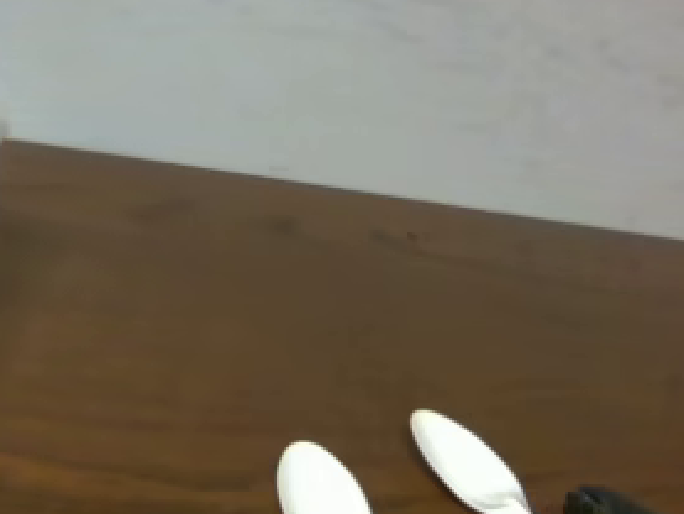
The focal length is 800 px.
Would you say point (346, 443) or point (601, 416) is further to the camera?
point (601, 416)

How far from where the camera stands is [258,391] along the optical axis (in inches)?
15.80

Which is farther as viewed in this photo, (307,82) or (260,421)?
(307,82)

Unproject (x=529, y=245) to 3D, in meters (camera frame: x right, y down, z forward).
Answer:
(0.135, -0.008, 0.642)

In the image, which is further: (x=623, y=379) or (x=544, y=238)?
(x=544, y=238)

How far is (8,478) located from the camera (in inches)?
12.07

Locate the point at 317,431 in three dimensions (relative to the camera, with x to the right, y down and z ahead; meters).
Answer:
(-0.013, 0.083, 0.388)

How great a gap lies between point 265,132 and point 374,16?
0.113 m

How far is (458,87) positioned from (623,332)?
20.6 centimetres

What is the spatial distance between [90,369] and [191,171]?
0.262 m

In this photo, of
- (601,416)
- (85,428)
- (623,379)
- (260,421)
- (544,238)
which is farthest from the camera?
(544,238)

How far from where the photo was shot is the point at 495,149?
0.654 meters

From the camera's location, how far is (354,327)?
1.563ft

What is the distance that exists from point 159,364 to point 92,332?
0.137 feet

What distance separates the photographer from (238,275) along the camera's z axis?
0.493 metres

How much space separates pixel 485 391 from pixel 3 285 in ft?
0.882

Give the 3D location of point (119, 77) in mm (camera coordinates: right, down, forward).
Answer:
(-162, -132, 569)

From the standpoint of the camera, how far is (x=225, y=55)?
57.5 centimetres

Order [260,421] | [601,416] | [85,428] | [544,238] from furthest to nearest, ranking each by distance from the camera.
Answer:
[544,238] → [601,416] → [260,421] → [85,428]

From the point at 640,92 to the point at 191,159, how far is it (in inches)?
13.19

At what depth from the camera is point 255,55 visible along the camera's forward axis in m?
0.580

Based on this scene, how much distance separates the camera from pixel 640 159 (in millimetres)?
680

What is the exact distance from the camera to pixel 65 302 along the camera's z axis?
42.0 cm
